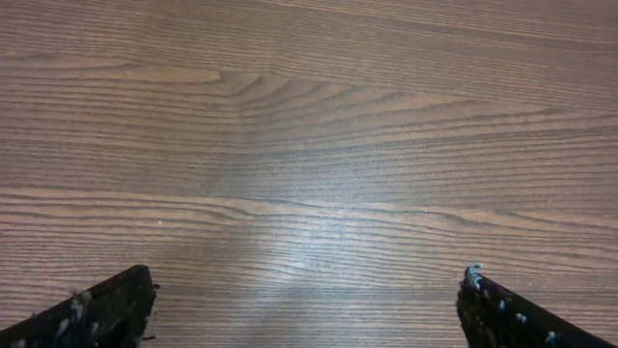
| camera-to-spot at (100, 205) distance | 25.3cm |
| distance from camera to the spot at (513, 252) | 29.3cm |
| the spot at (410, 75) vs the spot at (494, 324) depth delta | 25.4cm |
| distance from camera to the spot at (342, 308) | 25.7cm |
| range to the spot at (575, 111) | 35.1cm |
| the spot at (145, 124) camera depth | 27.7cm |
